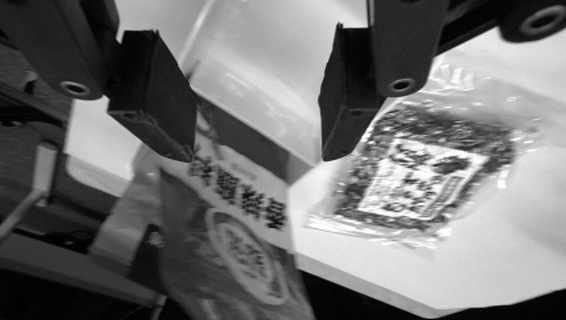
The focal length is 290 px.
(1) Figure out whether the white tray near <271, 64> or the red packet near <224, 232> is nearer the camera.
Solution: The red packet is closer to the camera.
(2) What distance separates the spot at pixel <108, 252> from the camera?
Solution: Its depth is about 18.8 centimetres.
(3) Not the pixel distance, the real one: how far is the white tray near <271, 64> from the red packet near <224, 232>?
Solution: Somewhere around 15.4 centimetres.
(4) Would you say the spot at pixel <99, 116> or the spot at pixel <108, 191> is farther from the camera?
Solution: That's the spot at pixel <108, 191>.
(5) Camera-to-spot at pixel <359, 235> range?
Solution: It's 41.1 centimetres away.
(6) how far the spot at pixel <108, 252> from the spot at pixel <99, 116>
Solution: ~19.1 centimetres
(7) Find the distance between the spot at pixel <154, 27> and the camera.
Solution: Looks like 25.1 centimetres.
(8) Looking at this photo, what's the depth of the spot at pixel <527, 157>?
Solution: About 31.4 centimetres.
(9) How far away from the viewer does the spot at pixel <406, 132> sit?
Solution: Estimated at 28.6 centimetres.
